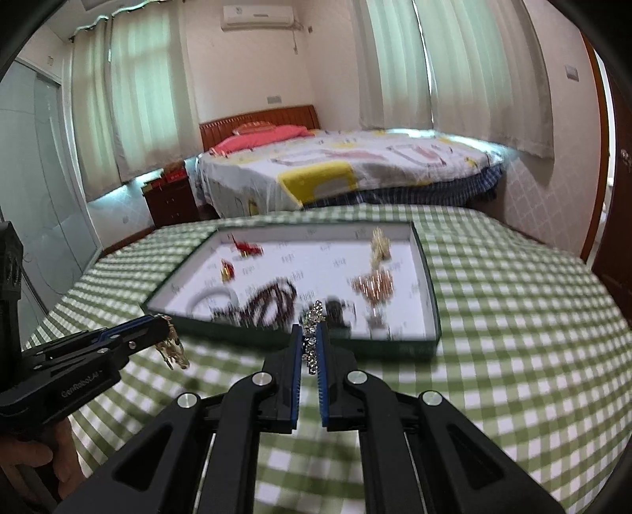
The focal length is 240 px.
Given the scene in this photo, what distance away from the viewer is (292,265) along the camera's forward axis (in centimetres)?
33.8

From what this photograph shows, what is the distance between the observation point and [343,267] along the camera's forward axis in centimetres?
31.6

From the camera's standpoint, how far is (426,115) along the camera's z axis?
53.38 inches

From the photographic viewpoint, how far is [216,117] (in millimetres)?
2080

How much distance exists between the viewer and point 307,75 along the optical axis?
2281 mm

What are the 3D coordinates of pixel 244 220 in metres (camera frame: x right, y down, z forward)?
(-0.144, -0.117, 0.531)

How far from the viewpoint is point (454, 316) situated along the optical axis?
22.0cm

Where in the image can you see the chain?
[172,350]

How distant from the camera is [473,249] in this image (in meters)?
0.311

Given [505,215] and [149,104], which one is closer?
[505,215]

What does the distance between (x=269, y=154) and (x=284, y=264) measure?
0.924 m

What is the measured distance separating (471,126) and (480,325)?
156.5 centimetres

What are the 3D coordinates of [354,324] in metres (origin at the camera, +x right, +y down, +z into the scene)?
(0.047, 0.052, 0.235)

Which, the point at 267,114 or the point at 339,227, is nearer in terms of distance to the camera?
the point at 339,227

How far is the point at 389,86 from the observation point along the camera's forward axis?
4.673ft

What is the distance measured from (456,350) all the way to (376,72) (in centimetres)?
219.0

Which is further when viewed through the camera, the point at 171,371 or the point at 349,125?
the point at 349,125

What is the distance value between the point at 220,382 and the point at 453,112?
1.830m
